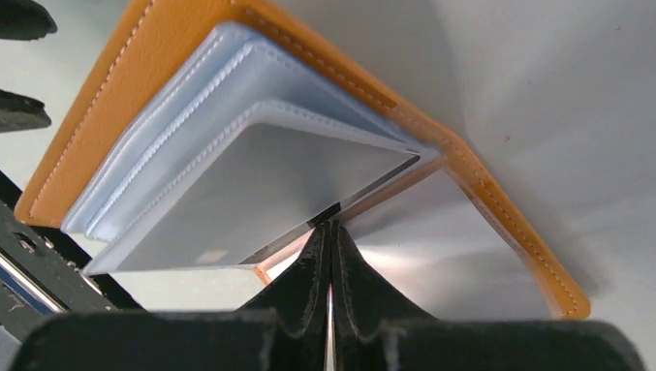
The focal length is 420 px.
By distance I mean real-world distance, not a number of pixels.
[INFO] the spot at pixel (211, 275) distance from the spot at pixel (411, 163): 4.5 inches
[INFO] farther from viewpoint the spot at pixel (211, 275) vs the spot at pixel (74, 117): the spot at pixel (211, 275)
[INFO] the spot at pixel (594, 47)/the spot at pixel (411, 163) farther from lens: the spot at pixel (411, 163)
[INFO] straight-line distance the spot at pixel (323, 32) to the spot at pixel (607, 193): 3.6 inches
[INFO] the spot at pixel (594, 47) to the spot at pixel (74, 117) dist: 4.8 inches
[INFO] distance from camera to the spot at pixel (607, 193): 4.5 inches
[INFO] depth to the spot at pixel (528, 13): 3.9 inches
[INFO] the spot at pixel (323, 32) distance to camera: 4.6 inches
